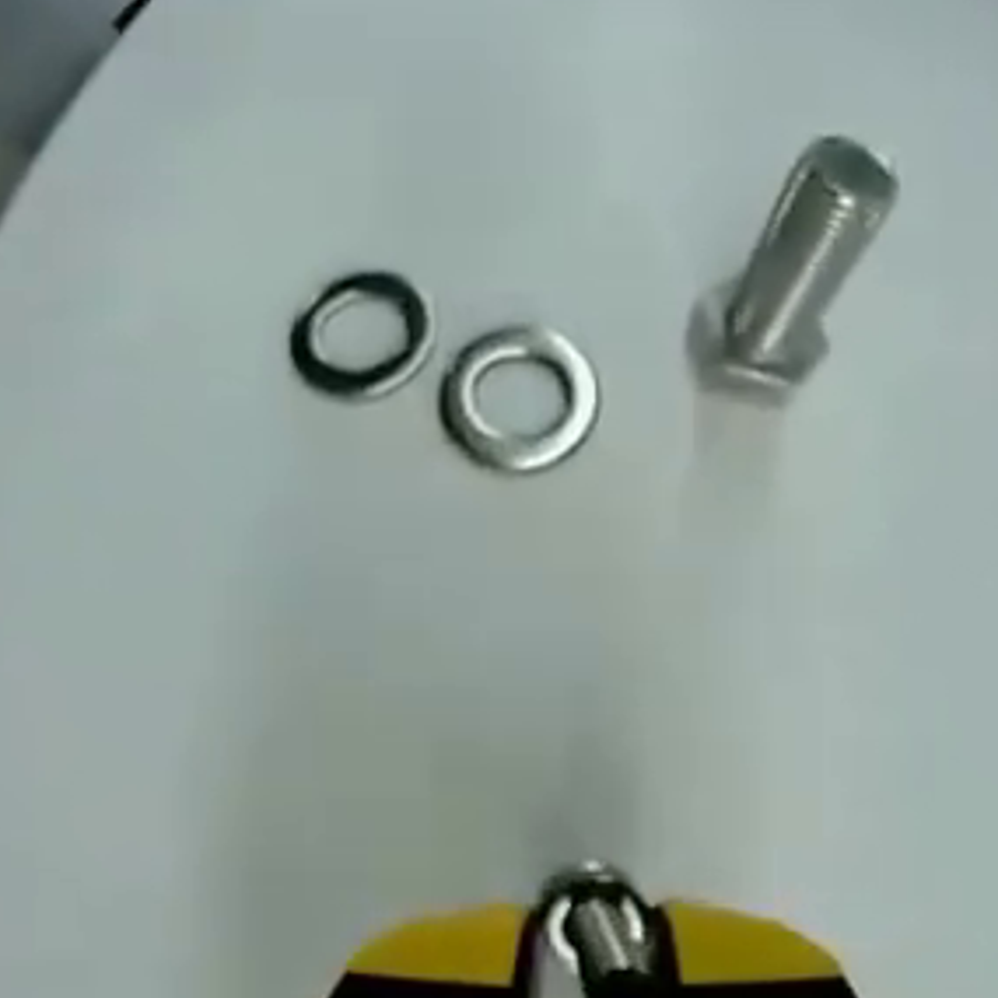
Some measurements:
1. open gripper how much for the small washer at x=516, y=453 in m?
Probably around 0.034 m.
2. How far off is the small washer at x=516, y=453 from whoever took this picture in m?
I'd estimate 0.158 m.
